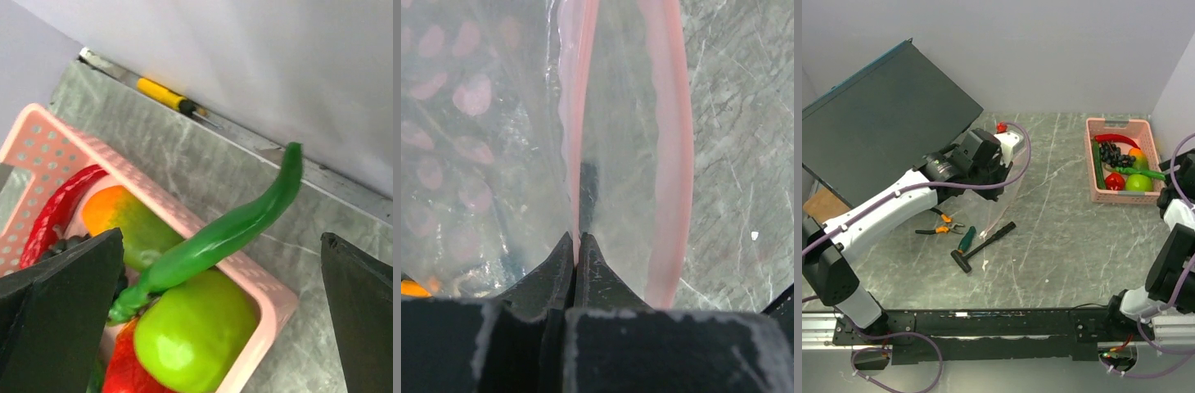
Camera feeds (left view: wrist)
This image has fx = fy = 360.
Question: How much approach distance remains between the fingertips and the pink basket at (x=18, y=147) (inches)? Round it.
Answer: 6 inches along the approach axis.

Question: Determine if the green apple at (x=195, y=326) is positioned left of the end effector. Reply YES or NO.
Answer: YES.

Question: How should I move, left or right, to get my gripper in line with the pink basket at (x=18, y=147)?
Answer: Easy: left.

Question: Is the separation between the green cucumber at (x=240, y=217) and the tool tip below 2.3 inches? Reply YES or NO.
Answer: YES.

